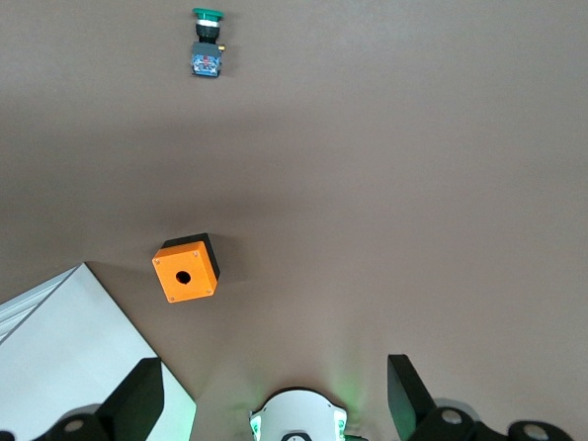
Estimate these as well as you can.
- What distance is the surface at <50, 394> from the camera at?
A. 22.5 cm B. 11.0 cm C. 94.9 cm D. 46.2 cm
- D
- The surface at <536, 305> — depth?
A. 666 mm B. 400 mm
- A
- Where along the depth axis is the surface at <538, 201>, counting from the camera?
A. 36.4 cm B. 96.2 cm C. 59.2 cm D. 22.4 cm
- C
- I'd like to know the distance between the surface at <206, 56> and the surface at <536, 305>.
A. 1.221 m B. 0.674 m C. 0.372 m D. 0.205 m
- B
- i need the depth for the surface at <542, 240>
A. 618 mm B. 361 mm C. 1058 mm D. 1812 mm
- A
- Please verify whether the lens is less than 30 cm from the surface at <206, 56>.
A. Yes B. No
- B
